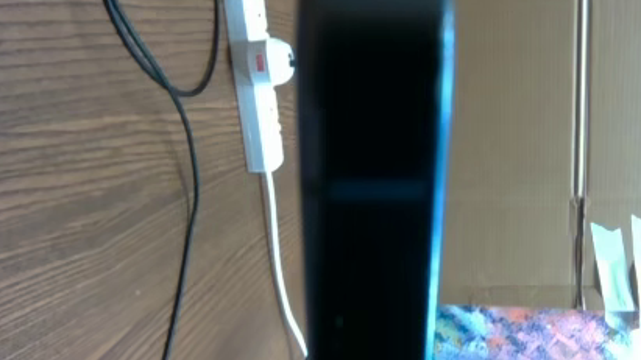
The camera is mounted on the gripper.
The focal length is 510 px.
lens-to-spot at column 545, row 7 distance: 82.8 cm
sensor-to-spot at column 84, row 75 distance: 37.6 cm
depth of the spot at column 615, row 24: 80.0 cm
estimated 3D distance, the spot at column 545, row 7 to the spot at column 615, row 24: 11.8 cm
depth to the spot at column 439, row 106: 4.9 cm
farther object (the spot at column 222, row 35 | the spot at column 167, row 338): The spot at column 222, row 35
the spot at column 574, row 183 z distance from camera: 87.2 cm
